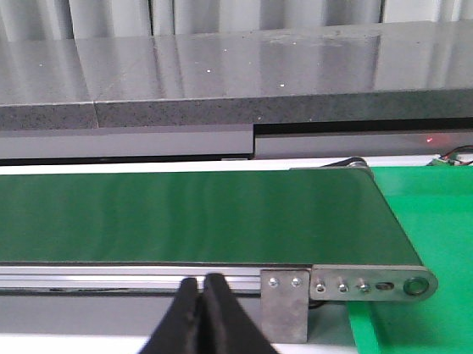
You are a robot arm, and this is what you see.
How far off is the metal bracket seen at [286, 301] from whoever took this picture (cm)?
About 29.9 cm.

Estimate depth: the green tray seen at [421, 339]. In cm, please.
30.9 cm, roughly.

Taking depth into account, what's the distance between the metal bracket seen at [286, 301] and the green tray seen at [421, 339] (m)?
~0.105 m

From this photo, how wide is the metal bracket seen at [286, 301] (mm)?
It measures about 34 mm.

